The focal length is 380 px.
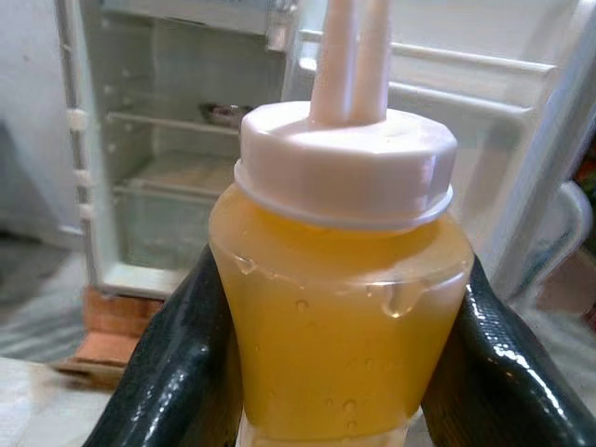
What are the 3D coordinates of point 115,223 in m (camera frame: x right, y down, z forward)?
(-0.444, 0.005, 0.913)

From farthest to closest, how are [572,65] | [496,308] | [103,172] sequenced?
1. [103,172]
2. [572,65]
3. [496,308]

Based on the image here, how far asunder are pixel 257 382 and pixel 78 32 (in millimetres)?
808

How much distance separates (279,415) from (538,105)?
18.81 inches

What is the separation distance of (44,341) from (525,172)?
1172 millimetres

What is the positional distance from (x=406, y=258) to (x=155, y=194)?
0.905m

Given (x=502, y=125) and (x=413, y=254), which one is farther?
(x=502, y=125)

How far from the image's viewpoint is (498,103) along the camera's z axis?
0.438m

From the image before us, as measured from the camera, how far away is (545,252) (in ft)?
2.224

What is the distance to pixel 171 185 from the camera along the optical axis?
894mm

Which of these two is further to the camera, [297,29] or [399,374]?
[297,29]

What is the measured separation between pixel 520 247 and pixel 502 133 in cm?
15.4

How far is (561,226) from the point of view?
0.617 meters

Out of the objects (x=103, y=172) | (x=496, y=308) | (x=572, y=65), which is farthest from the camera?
(x=103, y=172)

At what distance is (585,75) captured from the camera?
38.9 cm

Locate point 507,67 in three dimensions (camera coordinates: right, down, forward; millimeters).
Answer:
(242, -177, 430)

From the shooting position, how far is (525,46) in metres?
0.452

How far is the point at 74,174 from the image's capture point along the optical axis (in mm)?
780

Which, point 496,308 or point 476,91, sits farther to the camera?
point 476,91

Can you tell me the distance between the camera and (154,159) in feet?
3.310

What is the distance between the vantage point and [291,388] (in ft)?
0.212

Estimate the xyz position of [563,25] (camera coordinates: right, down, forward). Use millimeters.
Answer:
(303, -222, 425)

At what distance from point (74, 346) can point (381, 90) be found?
3.882ft
